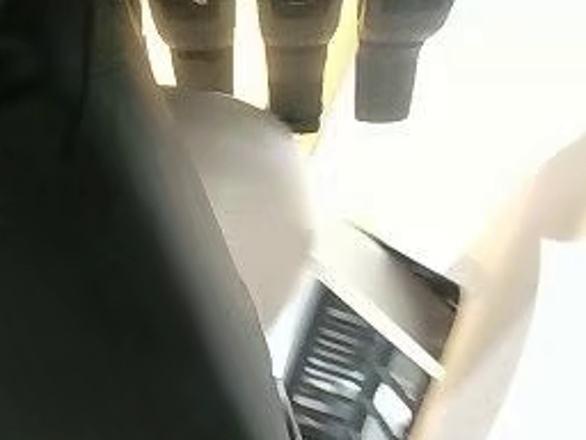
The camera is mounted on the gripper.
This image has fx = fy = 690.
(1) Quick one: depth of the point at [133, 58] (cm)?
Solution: 6.3 cm
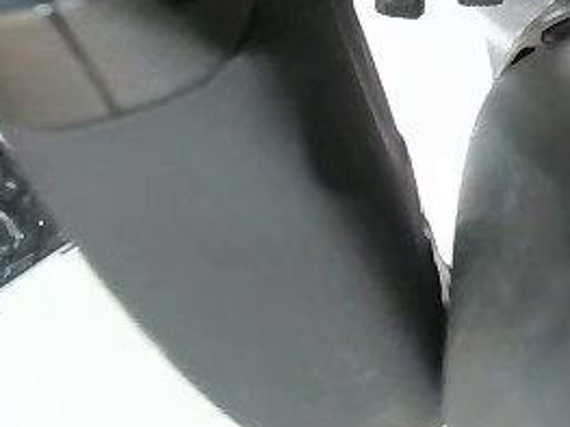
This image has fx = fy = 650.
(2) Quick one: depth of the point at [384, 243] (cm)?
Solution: 6.8 cm
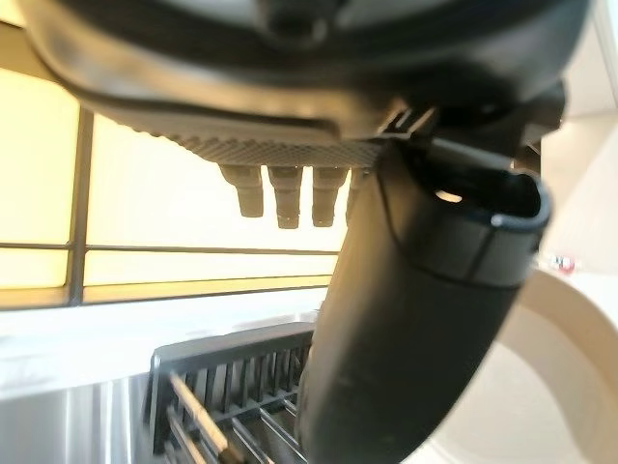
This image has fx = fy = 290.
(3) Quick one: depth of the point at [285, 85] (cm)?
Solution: 4.9 cm
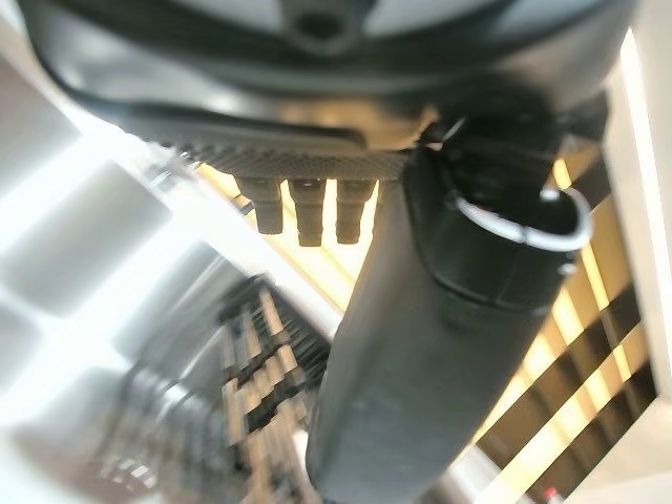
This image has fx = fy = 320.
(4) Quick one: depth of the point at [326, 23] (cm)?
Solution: 4.0 cm
